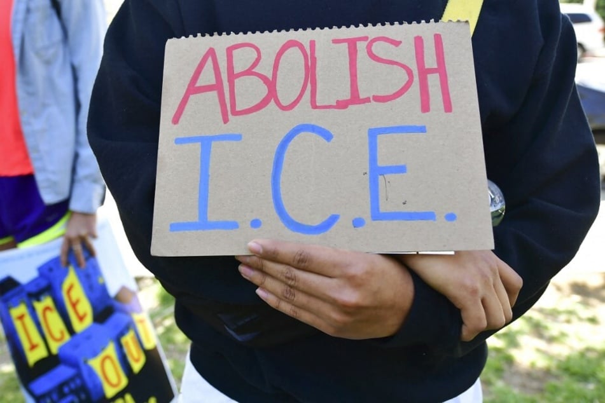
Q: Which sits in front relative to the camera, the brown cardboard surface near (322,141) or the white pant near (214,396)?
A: the brown cardboard surface
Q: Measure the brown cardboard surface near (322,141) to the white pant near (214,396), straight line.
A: 34.5 cm
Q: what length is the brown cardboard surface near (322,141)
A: 29.5 cm
